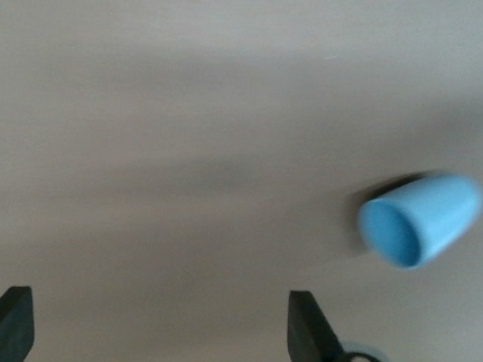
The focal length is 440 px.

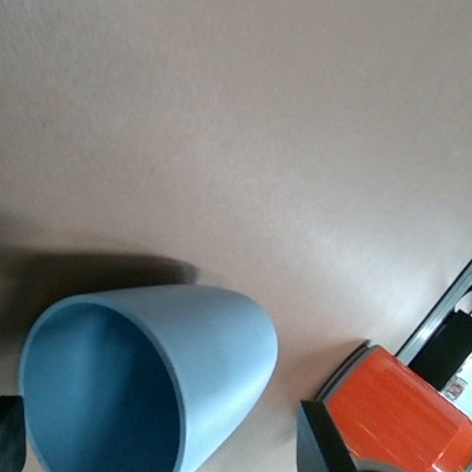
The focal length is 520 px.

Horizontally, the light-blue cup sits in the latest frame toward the left.
